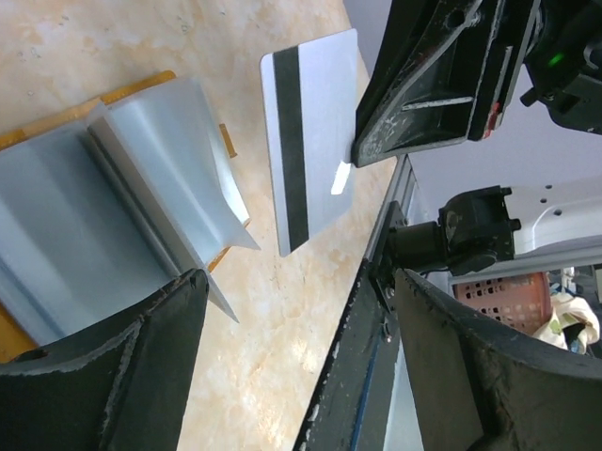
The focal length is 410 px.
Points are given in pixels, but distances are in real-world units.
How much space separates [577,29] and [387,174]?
1.257 ft

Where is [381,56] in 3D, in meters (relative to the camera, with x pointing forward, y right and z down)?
(0.201, 0.040, -0.084)

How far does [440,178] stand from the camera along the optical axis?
0.814 meters

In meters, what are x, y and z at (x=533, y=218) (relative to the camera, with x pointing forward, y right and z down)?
(0.432, 0.249, -0.008)

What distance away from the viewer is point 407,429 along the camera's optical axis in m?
0.463

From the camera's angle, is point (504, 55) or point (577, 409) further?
point (504, 55)

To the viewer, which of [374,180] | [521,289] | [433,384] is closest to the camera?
[433,384]

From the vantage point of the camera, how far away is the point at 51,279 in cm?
14.4

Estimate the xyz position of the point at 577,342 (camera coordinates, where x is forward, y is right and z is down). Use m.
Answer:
(0.853, 0.585, 0.248)

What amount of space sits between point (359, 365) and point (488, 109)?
0.866 ft

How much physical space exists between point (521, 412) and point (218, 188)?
0.189 m

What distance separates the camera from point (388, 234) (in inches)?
20.91

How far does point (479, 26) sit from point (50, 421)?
0.227 m

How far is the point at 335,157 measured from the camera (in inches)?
7.30

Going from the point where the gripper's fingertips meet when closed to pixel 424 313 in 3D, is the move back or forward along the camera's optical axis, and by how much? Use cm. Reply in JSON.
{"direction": "back", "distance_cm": 3.5}

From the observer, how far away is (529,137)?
0.718 meters

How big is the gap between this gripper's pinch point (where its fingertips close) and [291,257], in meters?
0.172

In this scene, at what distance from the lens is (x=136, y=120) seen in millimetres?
190

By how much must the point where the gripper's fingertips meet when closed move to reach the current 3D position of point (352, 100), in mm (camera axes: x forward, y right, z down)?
(28, 23, -74)

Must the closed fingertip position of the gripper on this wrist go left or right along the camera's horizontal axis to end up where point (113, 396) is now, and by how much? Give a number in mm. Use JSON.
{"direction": "left", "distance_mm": 34}

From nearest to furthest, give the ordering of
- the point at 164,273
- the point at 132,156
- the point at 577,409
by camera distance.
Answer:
the point at 577,409
the point at 132,156
the point at 164,273

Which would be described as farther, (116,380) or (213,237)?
(213,237)

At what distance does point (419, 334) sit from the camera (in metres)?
0.118

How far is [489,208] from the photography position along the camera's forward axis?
1.505 feet

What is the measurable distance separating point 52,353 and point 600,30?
1.077 feet

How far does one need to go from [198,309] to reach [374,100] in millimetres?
125

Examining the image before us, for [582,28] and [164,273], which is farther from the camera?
[582,28]
